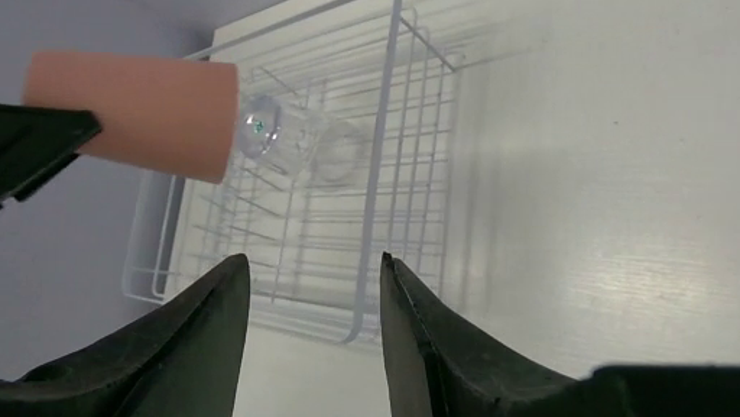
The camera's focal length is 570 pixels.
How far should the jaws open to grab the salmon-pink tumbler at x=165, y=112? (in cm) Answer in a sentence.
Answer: The true width of the salmon-pink tumbler at x=165, y=112 is 6.8 cm.
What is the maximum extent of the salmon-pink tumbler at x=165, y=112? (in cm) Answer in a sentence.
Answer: In the real world, the longest dimension of the salmon-pink tumbler at x=165, y=112 is about 12.7 cm.
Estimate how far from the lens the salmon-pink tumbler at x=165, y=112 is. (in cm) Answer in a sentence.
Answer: The salmon-pink tumbler at x=165, y=112 lies at roughly 35.6 cm from the camera.
